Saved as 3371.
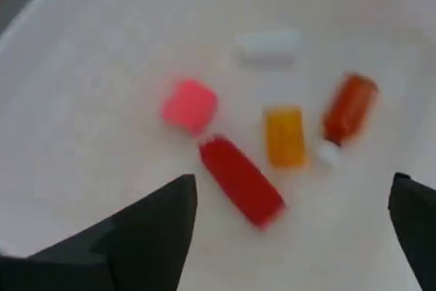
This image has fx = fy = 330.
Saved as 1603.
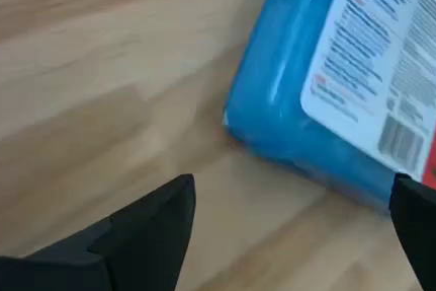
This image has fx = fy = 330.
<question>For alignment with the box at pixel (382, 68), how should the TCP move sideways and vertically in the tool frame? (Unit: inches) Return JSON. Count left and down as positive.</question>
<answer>{"left_in": -1.6, "down_in": -1.3}</answer>
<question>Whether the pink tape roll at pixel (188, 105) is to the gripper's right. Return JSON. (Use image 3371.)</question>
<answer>{"answer": false}</answer>
